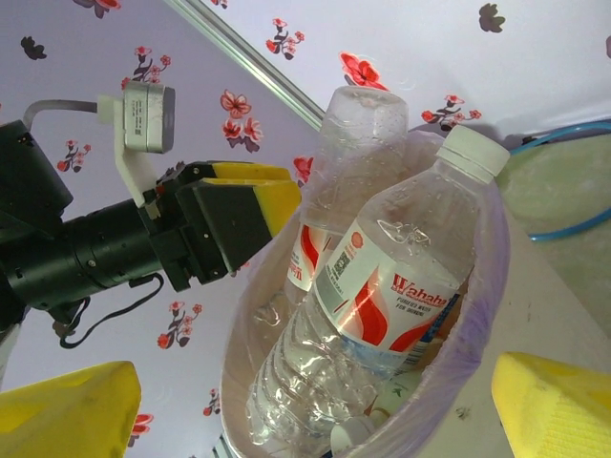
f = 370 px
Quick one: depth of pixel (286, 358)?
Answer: roughly 23.3 cm
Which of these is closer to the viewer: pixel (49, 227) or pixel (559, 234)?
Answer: pixel (49, 227)
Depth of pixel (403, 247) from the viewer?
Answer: roughly 18.3 cm
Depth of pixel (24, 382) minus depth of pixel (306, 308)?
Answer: roughly 44.4 cm
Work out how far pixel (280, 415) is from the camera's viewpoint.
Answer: roughly 23.5 cm
